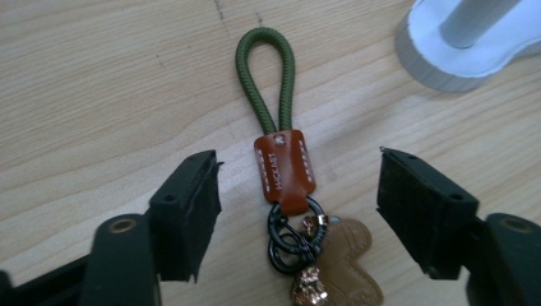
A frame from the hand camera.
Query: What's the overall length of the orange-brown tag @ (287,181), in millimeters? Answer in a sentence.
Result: In real life, the orange-brown tag @ (287,181) is about 40 mm long.
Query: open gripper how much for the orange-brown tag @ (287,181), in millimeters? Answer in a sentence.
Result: The physical width of the orange-brown tag @ (287,181) comes out to 24 mm.
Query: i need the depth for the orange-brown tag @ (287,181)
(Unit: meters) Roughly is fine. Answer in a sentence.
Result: From the lens, the orange-brown tag @ (287,181) is about 0.13 m away.
